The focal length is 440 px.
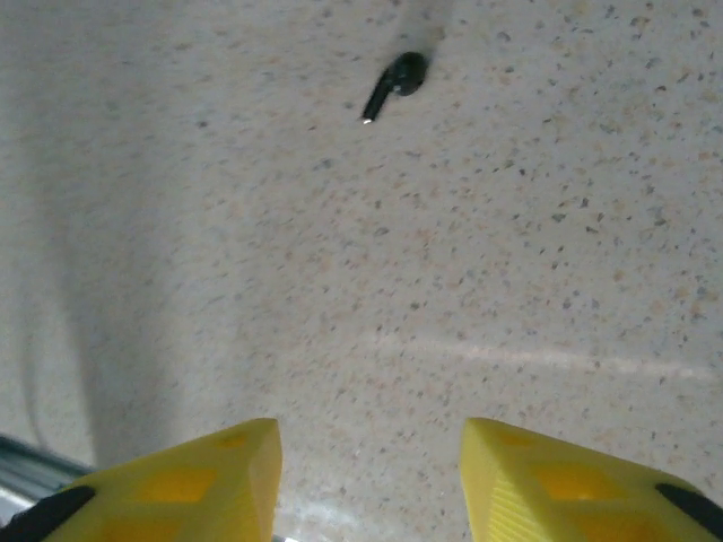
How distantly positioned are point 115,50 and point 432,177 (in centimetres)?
17.9

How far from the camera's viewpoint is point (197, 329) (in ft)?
0.896

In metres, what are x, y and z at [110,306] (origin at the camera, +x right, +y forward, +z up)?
(-0.176, 0.306, -0.022)

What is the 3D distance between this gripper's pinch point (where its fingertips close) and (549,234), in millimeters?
111

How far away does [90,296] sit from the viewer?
12.31 inches

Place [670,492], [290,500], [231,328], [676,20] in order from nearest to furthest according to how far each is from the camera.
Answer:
1. [670,492]
2. [676,20]
3. [231,328]
4. [290,500]

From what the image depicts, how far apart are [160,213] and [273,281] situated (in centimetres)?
8.2

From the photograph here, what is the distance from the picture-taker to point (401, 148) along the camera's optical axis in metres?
0.177

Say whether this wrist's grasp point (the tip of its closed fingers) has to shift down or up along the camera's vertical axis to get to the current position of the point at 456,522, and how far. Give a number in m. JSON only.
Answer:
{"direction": "down", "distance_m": 0.097}

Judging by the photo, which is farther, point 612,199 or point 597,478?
point 612,199

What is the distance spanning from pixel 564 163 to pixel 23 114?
31.6 cm

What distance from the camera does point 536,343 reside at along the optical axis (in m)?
0.181

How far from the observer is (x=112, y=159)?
0.834ft

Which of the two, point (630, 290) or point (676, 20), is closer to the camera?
point (676, 20)

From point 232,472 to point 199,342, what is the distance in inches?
8.81

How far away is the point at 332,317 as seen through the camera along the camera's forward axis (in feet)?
0.731

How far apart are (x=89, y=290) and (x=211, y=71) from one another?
19.4 centimetres

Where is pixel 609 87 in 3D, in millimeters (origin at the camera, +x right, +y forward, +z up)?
(79, 141, 60)

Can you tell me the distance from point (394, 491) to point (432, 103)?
0.663 feet

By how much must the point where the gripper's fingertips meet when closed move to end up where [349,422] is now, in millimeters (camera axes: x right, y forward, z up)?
(-9, 150, -46)

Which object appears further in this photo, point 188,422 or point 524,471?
point 188,422

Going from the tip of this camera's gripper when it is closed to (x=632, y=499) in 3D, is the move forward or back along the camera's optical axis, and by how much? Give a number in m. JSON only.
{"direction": "back", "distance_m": 0.034}

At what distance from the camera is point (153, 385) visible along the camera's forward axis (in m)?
0.316

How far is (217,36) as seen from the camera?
0.196m

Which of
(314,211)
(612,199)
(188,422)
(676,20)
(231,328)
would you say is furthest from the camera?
(188,422)

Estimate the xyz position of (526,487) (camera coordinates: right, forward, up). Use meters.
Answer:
(0.023, 0.063, -0.030)

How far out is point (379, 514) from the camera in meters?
0.258
